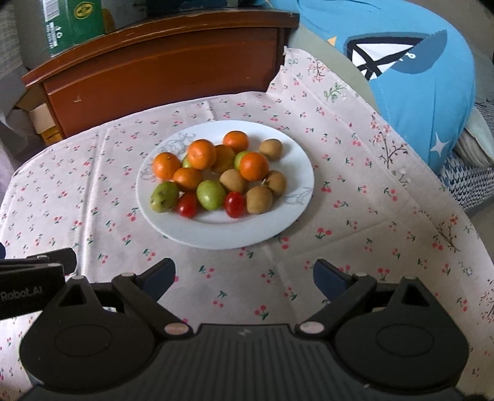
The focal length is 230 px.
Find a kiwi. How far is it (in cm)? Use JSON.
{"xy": [258, 196], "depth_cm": 22.1}
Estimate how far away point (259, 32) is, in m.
0.314
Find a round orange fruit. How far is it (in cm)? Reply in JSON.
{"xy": [167, 163], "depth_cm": 24.7}
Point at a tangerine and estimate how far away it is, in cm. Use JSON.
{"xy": [254, 166], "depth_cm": 22.4}
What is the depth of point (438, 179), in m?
0.167
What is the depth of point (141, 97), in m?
0.353
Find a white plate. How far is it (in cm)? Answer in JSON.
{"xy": [211, 230], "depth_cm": 21.8}
